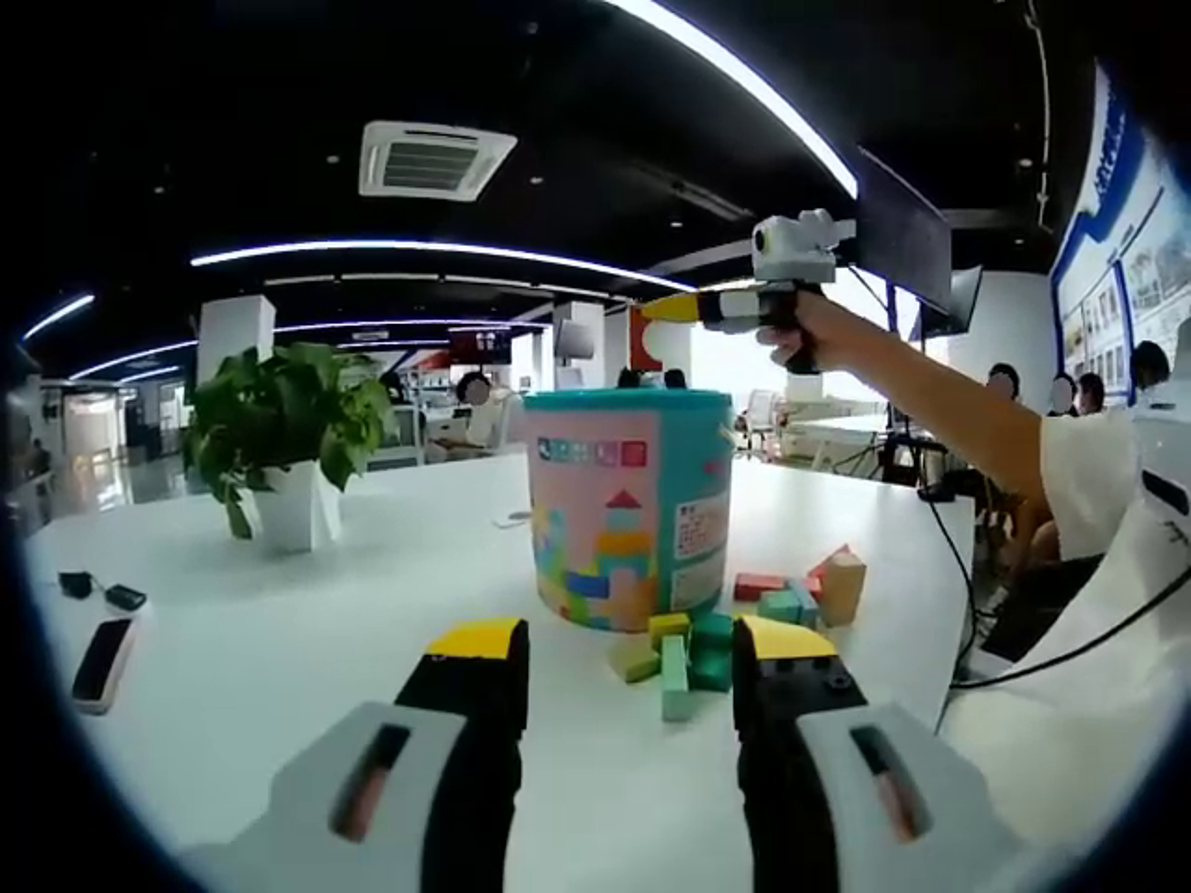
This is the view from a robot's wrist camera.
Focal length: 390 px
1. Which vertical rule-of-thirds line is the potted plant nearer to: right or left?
Left
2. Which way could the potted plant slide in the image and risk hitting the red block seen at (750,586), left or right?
Right
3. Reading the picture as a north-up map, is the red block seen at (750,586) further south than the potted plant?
Yes
